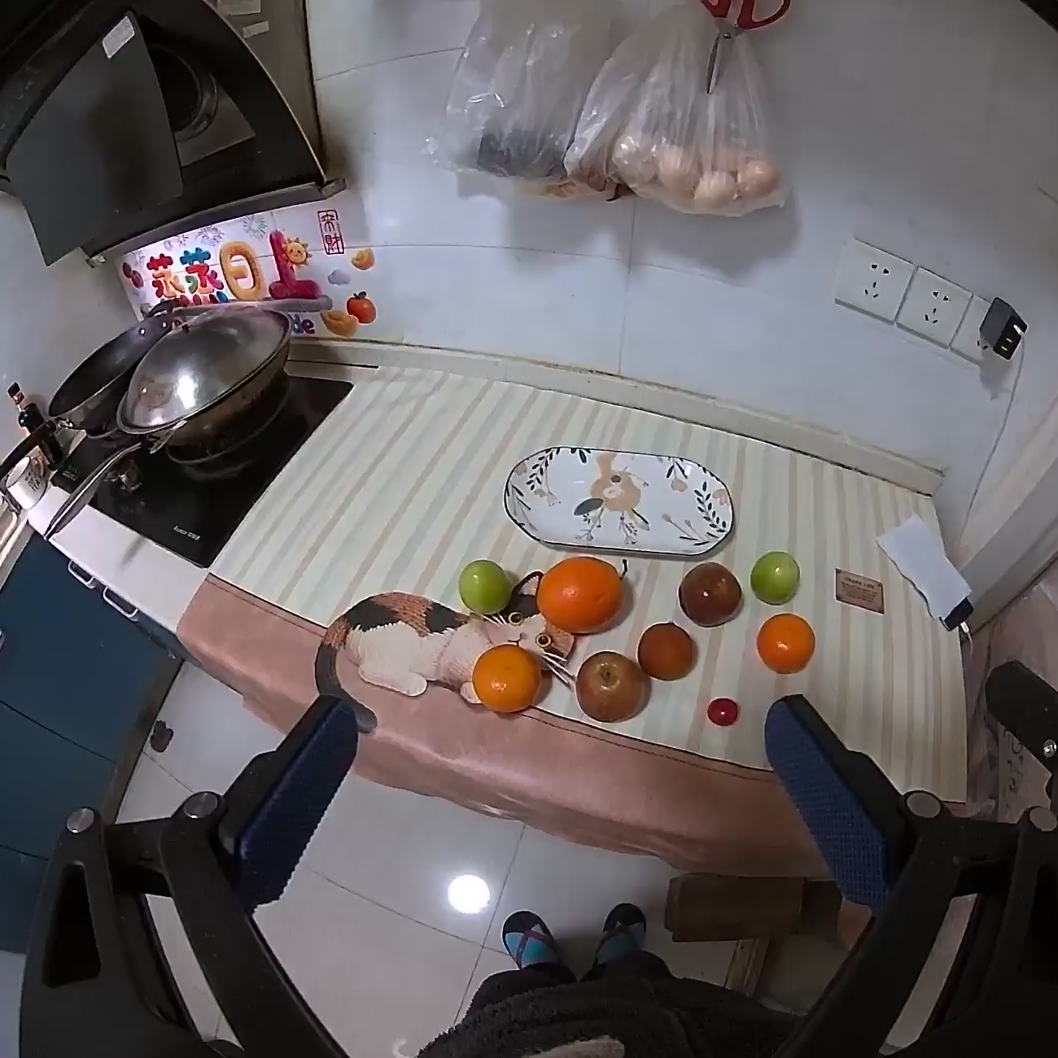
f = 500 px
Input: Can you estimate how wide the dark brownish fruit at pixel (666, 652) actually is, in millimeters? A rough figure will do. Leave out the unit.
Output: 57
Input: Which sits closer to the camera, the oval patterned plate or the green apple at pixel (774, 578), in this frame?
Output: green apple
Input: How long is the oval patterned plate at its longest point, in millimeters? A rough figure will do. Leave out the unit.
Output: 280
